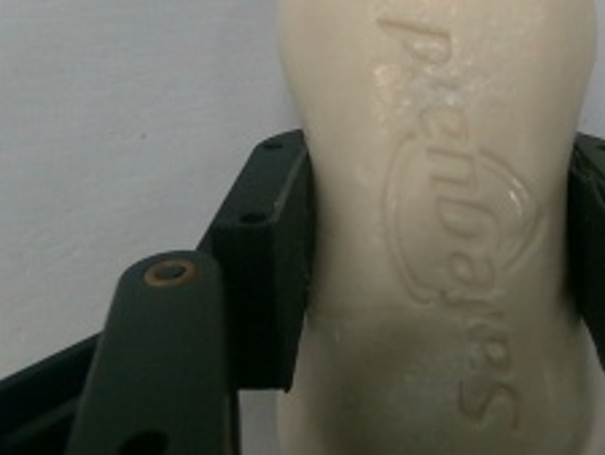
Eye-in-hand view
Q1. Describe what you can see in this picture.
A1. A cream-coloured, narrow-waisted object with raised lettering sits between two dark gripper jaws, against a plain pale grey surface.

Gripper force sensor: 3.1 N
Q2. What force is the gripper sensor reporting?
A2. 3.1 N

Q3. What's the distance to the cream-coloured waisted soap bar at (x=447, y=232) from the camera position in cm? Round it.
A3. 7 cm

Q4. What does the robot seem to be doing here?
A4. Gripping an object between its jaws

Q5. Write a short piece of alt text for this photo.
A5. Close-up of a pale embossed object held between dark gripper fingers.

